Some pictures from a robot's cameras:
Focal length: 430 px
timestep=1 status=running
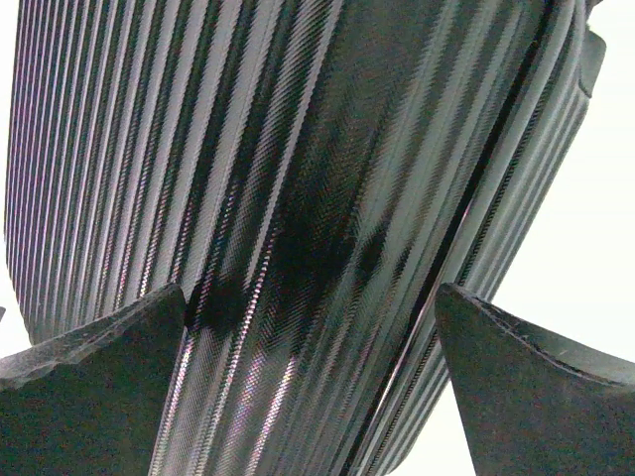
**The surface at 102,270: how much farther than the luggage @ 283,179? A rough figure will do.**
86 mm

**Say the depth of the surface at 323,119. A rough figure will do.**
111 mm

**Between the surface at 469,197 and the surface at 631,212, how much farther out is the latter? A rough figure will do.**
104 mm

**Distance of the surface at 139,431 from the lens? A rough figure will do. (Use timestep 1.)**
107 mm

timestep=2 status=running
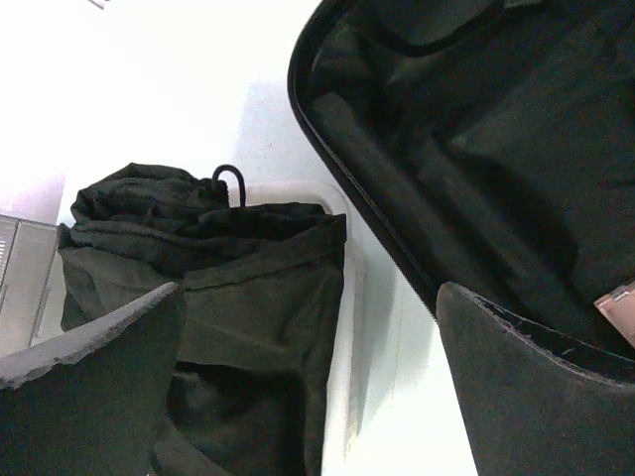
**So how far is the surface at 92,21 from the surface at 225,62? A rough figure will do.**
434 mm

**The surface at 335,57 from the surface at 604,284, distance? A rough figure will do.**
265 mm

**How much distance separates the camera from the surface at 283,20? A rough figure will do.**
525 mm

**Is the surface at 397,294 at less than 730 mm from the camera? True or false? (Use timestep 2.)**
True

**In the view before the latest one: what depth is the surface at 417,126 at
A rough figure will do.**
113 mm

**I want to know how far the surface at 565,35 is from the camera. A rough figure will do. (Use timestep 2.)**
320 mm

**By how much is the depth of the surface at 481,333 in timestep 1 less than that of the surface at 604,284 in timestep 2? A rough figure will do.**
163 mm

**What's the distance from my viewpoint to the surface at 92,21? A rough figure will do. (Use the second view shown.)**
813 mm

